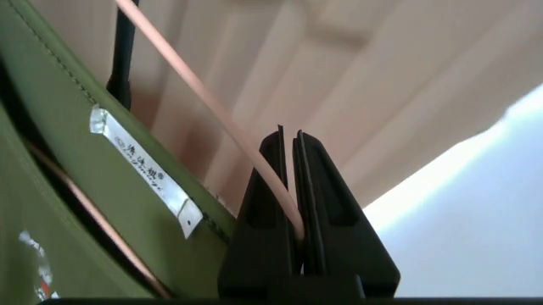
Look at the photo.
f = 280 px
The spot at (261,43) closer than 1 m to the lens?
yes
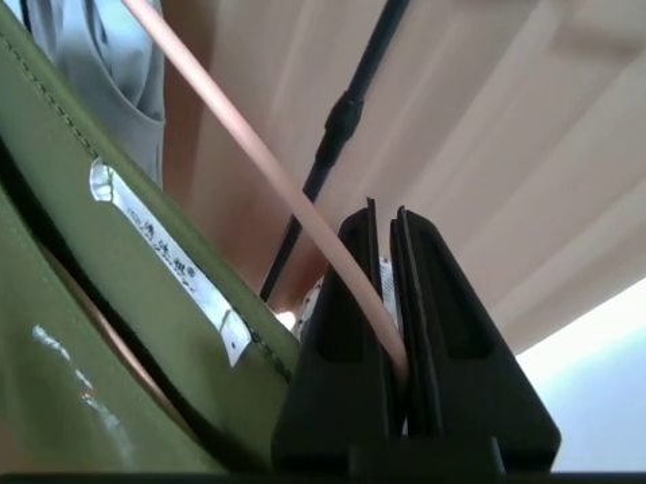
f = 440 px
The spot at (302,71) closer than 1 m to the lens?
yes
